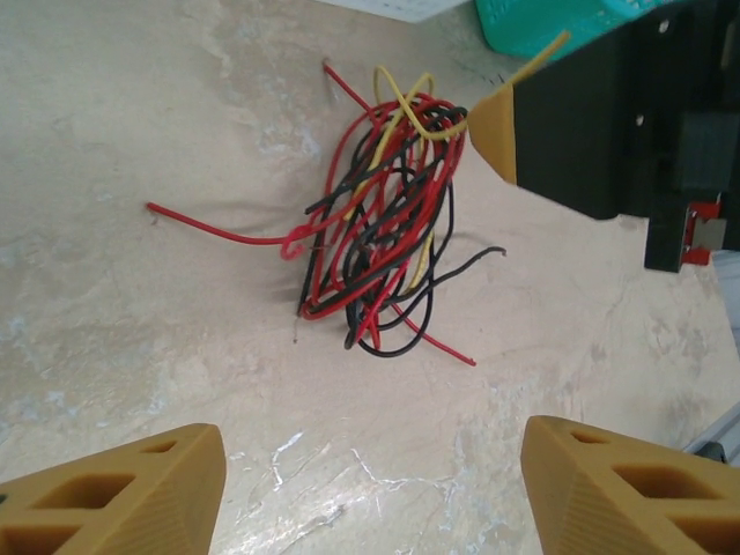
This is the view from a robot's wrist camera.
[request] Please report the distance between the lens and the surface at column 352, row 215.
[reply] Looking through the camera, the surface at column 352, row 215 is about 0.256 meters away.
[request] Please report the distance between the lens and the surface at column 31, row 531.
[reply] Looking through the camera, the surface at column 31, row 531 is about 0.058 meters away.
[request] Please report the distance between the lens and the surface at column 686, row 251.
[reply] Looking through the camera, the surface at column 686, row 251 is about 0.124 meters away.
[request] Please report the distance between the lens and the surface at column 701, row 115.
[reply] Looking through the camera, the surface at column 701, row 115 is about 0.107 meters away.
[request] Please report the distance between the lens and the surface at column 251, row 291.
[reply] Looking through the camera, the surface at column 251, row 291 is about 0.232 meters away.
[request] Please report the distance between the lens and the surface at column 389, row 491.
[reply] Looking through the camera, the surface at column 389, row 491 is about 0.255 meters away.
